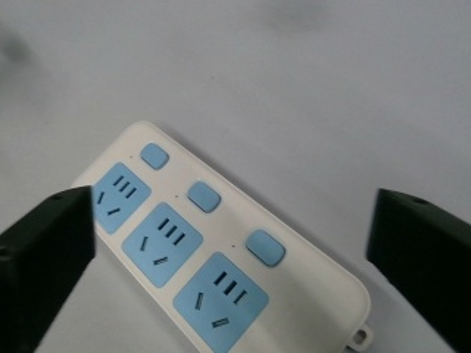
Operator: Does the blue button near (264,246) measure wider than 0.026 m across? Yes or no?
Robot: no
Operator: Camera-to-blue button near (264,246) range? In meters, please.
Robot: 0.152
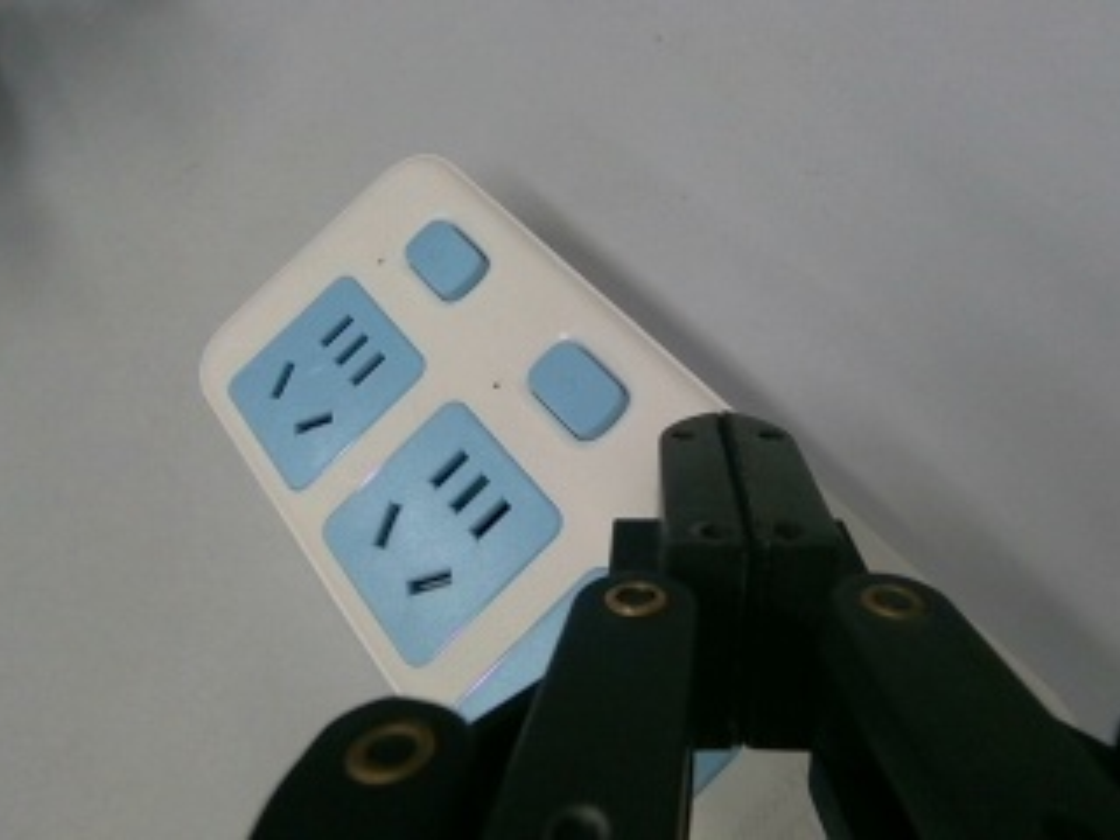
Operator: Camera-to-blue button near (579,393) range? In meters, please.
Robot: 0.127
